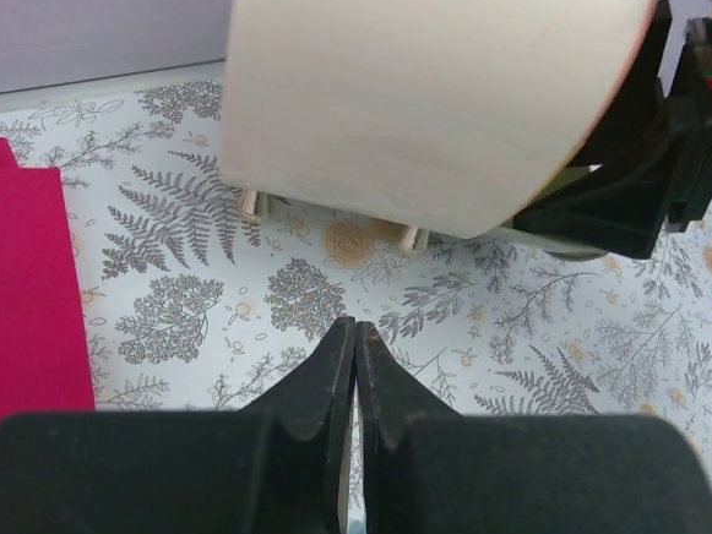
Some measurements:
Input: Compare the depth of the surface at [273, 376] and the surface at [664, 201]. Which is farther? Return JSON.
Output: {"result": "surface at [273, 376]"}
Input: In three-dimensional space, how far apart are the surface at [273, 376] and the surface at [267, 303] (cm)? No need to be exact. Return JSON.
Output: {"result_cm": 5}
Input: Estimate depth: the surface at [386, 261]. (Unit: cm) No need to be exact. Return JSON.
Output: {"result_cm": 38}
